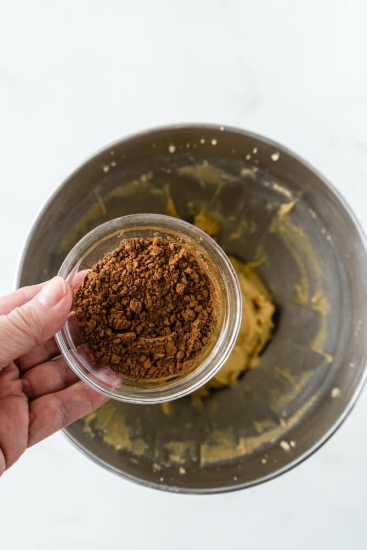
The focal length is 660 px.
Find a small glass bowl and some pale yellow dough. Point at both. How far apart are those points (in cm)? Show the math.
Small glass bowl: at (222, 304), depth ≈ 33.5 cm
Pale yellow dough: at (249, 323), depth ≈ 38.6 cm
Offset across the image ≈ 2.3 cm
Depth offset = 38.6 − 33.5 = 5.1 cm
Straight-line distance = √(offset across the image² + depth offset²) = √(2.3² + 5.1²) = 5.6 cm
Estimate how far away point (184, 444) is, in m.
0.376
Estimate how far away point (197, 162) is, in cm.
37.0
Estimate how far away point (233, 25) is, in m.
0.399
